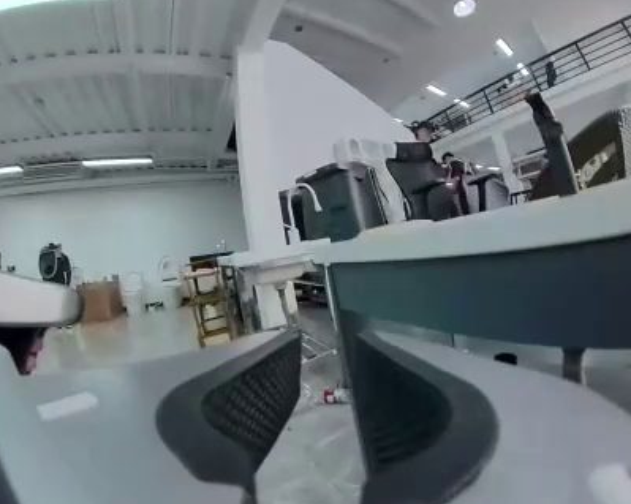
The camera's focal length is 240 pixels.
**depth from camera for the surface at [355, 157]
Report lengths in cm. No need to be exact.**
301 cm

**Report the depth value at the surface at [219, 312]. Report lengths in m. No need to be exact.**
2.60 m

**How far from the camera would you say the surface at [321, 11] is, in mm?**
4024 mm

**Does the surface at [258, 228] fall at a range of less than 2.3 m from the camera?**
Yes

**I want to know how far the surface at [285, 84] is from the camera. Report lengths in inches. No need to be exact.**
109 in

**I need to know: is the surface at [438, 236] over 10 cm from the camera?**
Yes

